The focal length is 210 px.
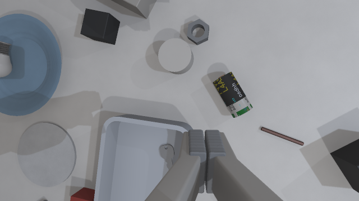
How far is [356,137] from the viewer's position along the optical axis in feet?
0.813

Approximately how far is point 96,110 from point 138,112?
2.45 inches

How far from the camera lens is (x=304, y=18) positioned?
0.255m

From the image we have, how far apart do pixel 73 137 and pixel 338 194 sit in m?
0.351

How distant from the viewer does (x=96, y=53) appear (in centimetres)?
29.9

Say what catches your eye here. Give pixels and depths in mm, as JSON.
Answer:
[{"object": "block", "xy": [100, 26], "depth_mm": 263}, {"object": "plate", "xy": [29, 64], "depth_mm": 313}, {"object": "tray", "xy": [134, 155], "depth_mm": 289}, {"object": "key", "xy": [167, 154], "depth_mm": 279}, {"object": "battery", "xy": [232, 95], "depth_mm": 245}, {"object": "cap", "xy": [175, 56], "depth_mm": 252}]

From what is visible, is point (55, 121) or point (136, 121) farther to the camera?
point (55, 121)

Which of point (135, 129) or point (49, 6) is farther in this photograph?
point (49, 6)

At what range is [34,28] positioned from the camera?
0.988 feet

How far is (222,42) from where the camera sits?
0.889 feet

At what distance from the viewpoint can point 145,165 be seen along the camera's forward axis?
0.943 ft

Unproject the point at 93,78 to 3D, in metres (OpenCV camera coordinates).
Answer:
(-0.121, -0.031, 0.301)

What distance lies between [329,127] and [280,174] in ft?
0.263

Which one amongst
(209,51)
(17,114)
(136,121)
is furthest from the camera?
(17,114)

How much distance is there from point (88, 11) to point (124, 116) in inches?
5.51

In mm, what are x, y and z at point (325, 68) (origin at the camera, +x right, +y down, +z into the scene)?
(173, -38, 252)

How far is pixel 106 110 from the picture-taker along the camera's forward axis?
0.298 meters

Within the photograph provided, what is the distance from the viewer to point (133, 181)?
0.952 feet
